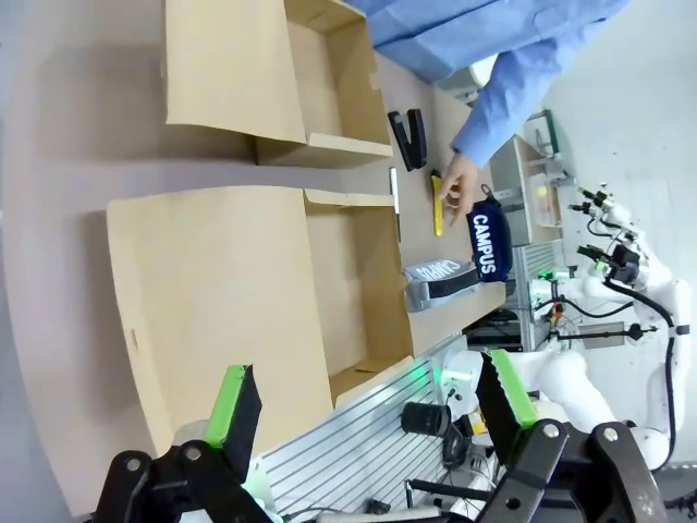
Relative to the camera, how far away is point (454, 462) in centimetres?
108.1

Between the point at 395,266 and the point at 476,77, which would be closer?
the point at 395,266

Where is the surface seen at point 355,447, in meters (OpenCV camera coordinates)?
(0.015, 0.383, 0.783)

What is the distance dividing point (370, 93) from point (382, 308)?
32.8 centimetres

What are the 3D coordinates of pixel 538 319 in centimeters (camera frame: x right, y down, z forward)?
(105.5, 29.1, 200.9)

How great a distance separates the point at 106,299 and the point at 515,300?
208.8cm

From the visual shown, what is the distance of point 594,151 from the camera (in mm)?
2491

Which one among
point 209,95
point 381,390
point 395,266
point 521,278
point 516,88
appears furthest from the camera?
point 521,278

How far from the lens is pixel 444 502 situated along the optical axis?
0.92 meters

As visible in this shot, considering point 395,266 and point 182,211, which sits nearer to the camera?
point 182,211

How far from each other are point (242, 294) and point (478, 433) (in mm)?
1019

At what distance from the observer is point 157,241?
299mm

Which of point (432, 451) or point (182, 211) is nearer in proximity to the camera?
point (182, 211)

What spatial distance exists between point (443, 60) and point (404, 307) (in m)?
0.55

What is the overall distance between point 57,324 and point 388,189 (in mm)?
564

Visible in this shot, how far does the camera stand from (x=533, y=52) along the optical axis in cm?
66.9

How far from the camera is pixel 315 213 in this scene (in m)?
0.54

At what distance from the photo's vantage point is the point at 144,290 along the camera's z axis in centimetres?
28.6

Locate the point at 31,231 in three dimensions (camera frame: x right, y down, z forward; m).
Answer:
(-0.276, -0.031, 0.264)

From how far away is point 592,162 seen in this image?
2514 millimetres

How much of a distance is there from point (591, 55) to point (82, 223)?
317.7cm

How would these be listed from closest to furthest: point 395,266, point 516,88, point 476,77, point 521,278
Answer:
point 395,266 → point 516,88 → point 476,77 → point 521,278

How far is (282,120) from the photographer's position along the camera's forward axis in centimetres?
38.0
